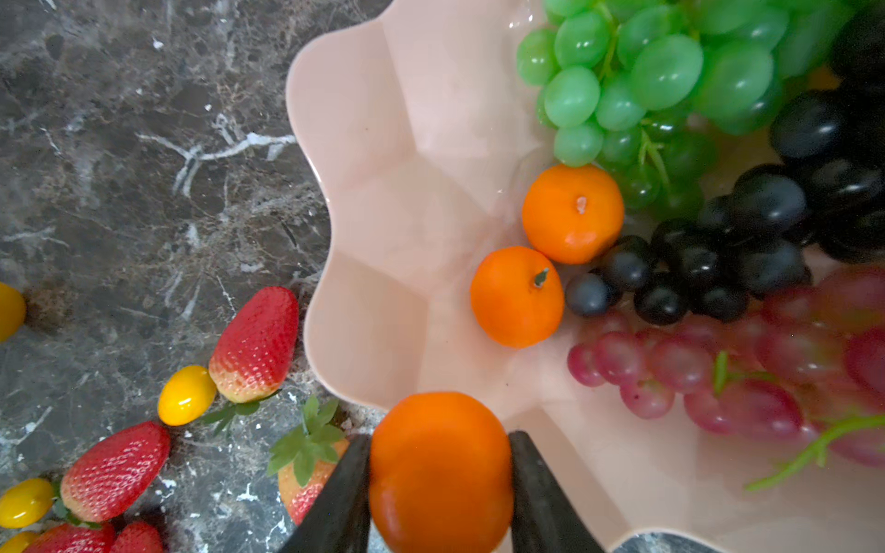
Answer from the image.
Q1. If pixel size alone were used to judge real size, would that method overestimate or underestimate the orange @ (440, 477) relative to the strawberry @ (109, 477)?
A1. overestimate

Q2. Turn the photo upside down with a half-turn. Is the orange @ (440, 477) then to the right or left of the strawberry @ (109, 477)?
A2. left

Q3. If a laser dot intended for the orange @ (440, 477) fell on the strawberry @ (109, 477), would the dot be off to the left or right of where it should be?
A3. left

